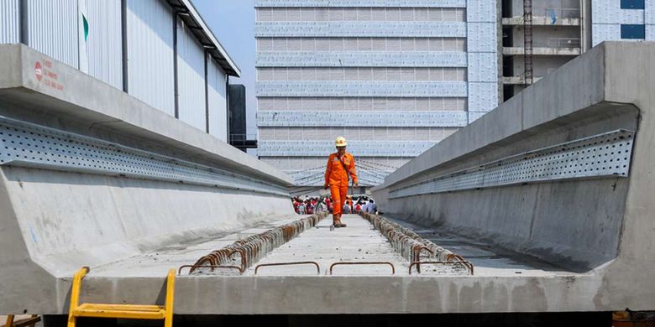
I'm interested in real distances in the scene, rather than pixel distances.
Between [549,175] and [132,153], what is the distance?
424cm

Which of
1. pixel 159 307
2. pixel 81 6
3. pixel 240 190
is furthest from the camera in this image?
pixel 240 190

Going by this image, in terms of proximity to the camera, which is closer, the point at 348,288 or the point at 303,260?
the point at 348,288

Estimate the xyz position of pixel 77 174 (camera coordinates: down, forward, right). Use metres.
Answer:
(0.10, 5.61, -2.12)

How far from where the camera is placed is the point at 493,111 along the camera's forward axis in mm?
7730

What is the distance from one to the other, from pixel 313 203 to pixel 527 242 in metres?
40.8

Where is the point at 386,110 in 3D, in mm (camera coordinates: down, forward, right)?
(-5201, 64562, 5775)

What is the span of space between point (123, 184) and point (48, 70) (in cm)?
214

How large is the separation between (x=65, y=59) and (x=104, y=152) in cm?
584

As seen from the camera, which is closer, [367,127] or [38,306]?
[38,306]

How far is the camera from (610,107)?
4.66m

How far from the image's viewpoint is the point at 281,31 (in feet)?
209

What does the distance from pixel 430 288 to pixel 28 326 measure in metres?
2.96

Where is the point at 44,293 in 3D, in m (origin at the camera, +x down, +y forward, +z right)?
(0.84, 4.28, -1.83)

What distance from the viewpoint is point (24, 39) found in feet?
32.3

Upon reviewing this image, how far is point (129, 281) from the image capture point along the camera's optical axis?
14.1ft

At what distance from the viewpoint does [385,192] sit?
29.5 m

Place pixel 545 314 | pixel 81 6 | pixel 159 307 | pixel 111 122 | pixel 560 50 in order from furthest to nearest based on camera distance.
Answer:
pixel 560 50
pixel 81 6
pixel 111 122
pixel 545 314
pixel 159 307

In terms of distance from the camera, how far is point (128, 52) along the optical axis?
16.1m

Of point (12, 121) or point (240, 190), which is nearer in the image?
point (12, 121)

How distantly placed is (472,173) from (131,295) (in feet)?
19.9

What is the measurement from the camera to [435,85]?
211 ft

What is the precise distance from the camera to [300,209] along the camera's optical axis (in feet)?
132
